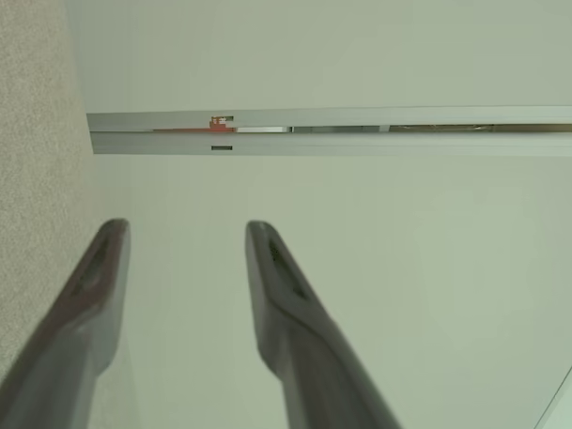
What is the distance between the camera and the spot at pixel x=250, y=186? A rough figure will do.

about 81 cm

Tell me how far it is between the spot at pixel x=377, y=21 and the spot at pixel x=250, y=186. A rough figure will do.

about 31 cm

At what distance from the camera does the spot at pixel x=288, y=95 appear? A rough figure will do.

about 73 cm

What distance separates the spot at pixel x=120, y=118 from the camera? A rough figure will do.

about 71 cm

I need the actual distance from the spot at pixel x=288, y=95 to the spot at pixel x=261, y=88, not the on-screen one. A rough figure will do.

about 4 cm

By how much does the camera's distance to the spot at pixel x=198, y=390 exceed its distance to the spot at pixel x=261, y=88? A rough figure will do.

about 39 cm

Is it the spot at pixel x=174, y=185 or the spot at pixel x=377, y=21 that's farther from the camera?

the spot at pixel x=174, y=185

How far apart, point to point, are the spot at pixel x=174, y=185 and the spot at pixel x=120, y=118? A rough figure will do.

about 15 cm

